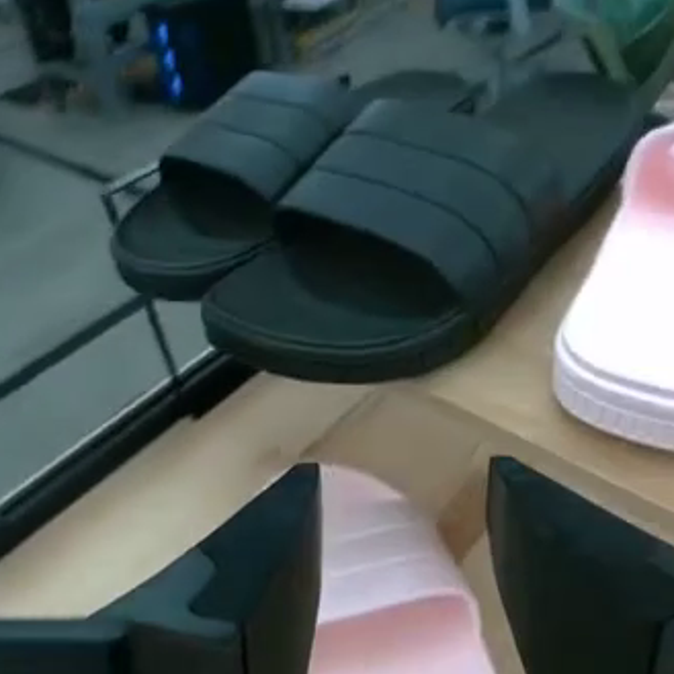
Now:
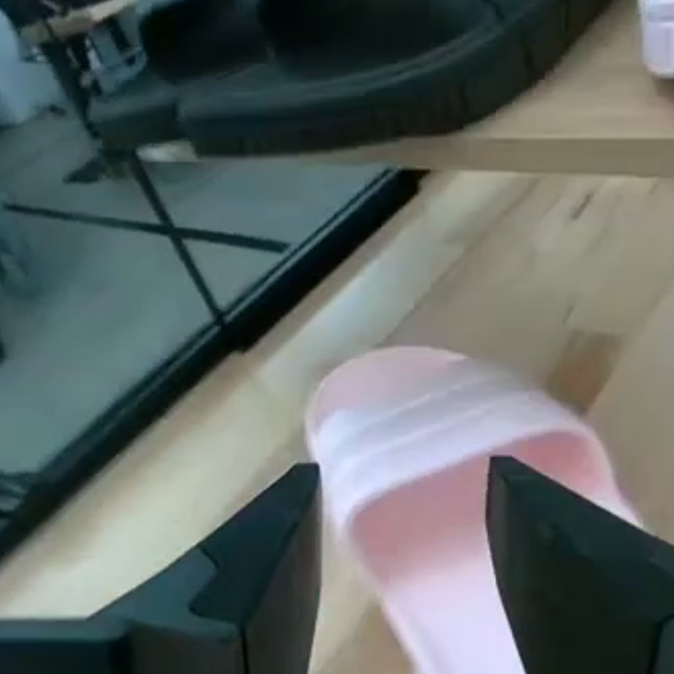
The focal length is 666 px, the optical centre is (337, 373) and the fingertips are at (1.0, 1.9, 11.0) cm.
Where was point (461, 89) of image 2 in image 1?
[421, 356]
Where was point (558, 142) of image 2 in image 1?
[481, 419]
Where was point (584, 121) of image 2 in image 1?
[498, 407]
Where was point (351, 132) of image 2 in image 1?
[328, 373]
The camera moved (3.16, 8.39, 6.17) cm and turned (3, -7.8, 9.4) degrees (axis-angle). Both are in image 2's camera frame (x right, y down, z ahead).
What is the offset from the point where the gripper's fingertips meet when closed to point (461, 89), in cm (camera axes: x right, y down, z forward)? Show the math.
Same point in image 1: (421, 356)
Lens distortion: small
Without the rotation = (421, 356) rotated by (-3, 7.8, -9.4) degrees = (514, 369)
Disparity in y = 369 − 89 = 280 px
Pixels from centre = 369 − 373 = -4 px
Depth = (focal length × move down − pixels from centre × move ahead) ÷ disparity = (666 × 8.39 − (-4) × 6.17) ÷ 280 = (5587.74 − (-24.68)) ÷ 280 = 5612.42 ÷ 280 = 20.0 cm
Right of the camera = (x − centre x) × depth ÷ focal length = (461 − 337) × 20.0 ÷ 666 = 3.7 cm
Down from the camera = (y − centre y) × depth ÷ focal length = (89 − 373) × 20.0 ÷ 666 = -8.5 cm
Offset = (right, down, depth) − fingertips = (3.7, -8.5, 20.0) − (1.0, 1.9, 11.0) = (2.7, -10.4, 9.0) cm
Would closing now pinch that exact spot? no
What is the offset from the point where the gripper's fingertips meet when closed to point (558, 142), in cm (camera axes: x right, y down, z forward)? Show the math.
Same point in image 1: (481, 419)
Lens distortion: small
Without the rotation = (481, 419) rotated by (-3, 7.8, -9.4) degrees = (589, 424)
Disparity in y = 424 − 142 = 282 px
Pixels from centre = 424 − 373 = 51 px
Depth = (focal length × move down − pixels from centre × move ahead) ÷ disparity = (666 × 8.39 − 51 × 6.17) ÷ 282 = (5587.74 − 314.67) ÷ 282 = 5273.07 ÷ 282 = 18.7 cm
Right of the camera = (x − centre x) × depth ÷ focal length = (558 − 337) × 18.7 ÷ 666 = 6.2 cm
Down from the camera = (y − centre y) × depth ÷ focal length = (142 − 373) × 18.7 ÷ 666 = -6.5 cm
Offset = (right, down, depth) − fingertips = (6.2, -6.5, 18.7) − (1.0, 1.9, 11.0) = (5.2, -8.4, 7.7) cm
Would closing now pinch that exact spot? no
